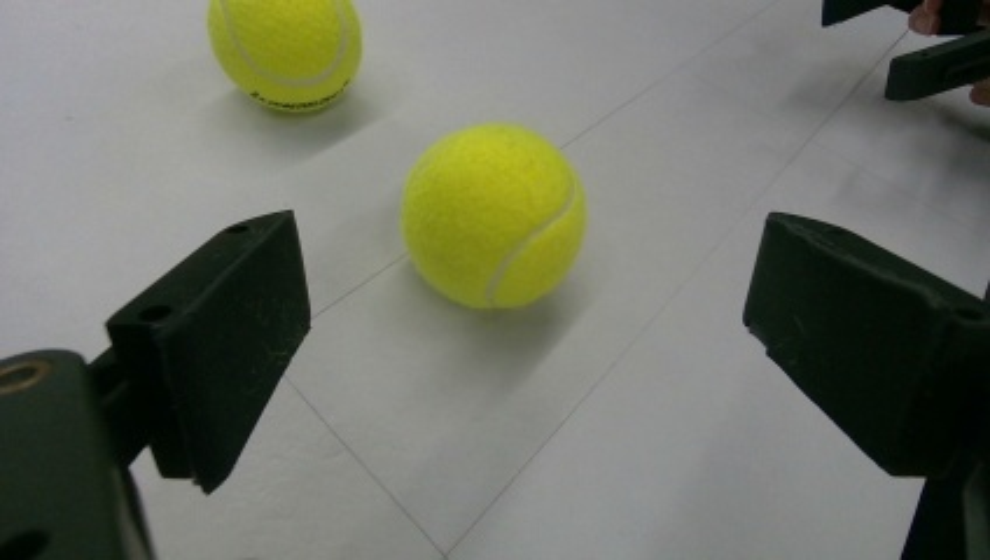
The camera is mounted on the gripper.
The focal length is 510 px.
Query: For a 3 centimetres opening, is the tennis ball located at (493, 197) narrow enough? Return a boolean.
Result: false
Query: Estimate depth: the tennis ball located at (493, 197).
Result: The depth is 15.4 centimetres.
